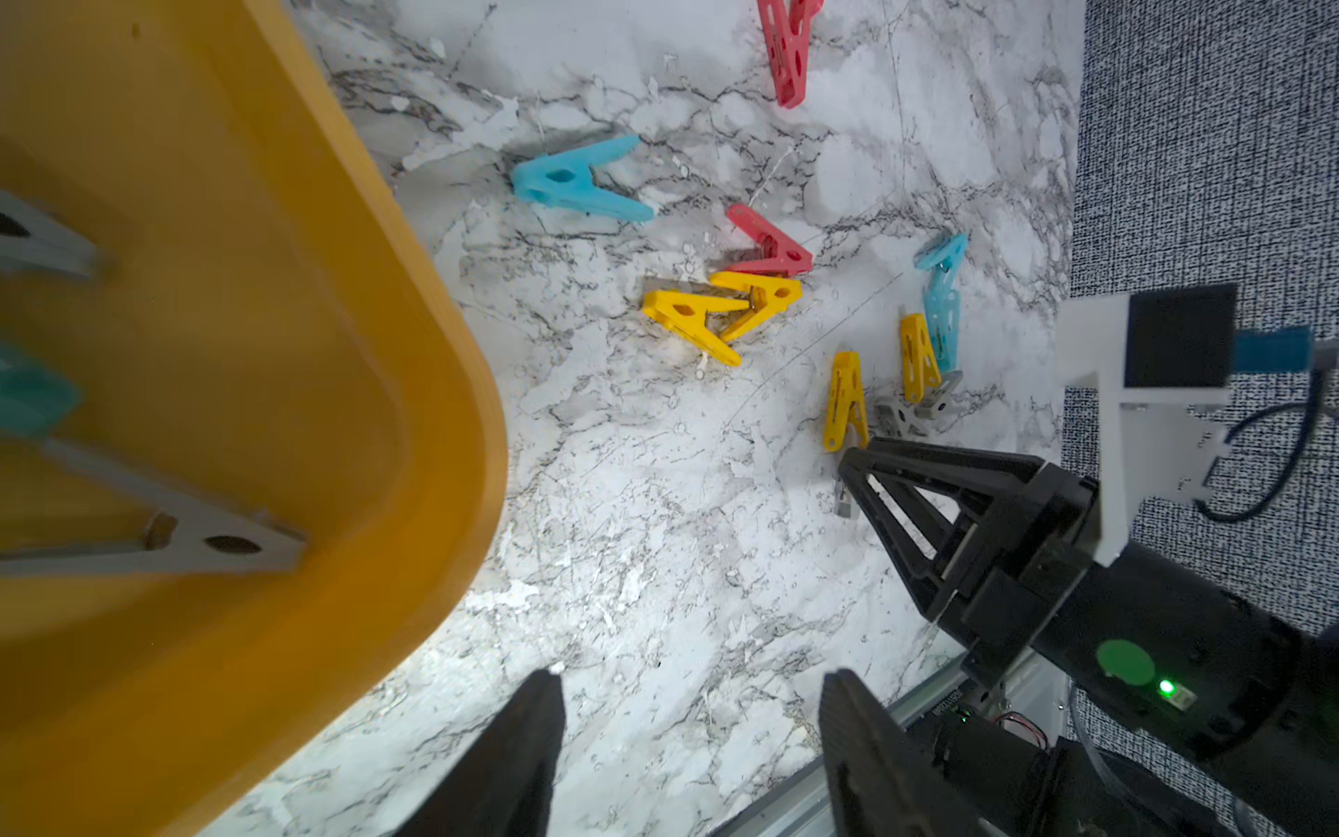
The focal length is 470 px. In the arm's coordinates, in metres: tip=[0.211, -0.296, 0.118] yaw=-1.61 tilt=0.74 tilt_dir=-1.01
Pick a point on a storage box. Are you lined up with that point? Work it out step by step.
Storage box: pixel (436, 376)
Spot straight below the gripper: (518, 549)
Gap right in the image ≈ -0.033 m
Gap up in the image ≈ 0.061 m
Image right, in the arm's axes = (cos(yaw), sin(yaw)) = (cos(-1.61), sin(-1.61)) = (-0.039, -0.999)
Image up, in the arm's axes = (-sin(yaw), cos(yaw)) = (0.999, -0.039)
Move = gap right × image right + gap up × image up = -0.033 × (-0.039, -0.999) + 0.061 × (0.999, -0.039) = (0.062, 0.031) m
Goal = tip + move = (0.211, -0.296) + (0.062, 0.031) = (0.273, -0.265) m
Length of the move = √(0.062² + 0.031²) = 0.069 m
Lined up (within 0.02 m)? 0.069 ≥ 0.02, so no
